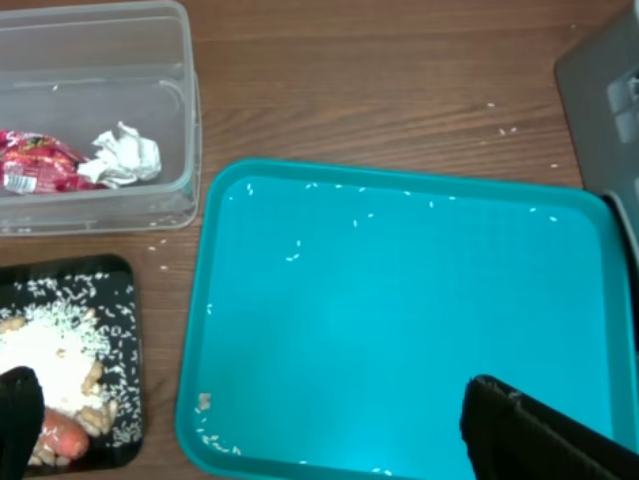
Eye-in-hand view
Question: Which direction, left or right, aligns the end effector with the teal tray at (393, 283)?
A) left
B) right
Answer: B) right

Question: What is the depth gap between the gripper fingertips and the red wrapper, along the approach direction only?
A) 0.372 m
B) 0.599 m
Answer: A) 0.372 m

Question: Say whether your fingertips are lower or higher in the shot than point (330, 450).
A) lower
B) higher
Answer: B) higher

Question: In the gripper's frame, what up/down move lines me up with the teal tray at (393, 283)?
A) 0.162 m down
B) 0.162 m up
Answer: A) 0.162 m down

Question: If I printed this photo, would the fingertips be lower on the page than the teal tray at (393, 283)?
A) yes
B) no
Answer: A) yes

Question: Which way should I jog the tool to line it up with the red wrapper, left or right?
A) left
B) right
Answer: A) left

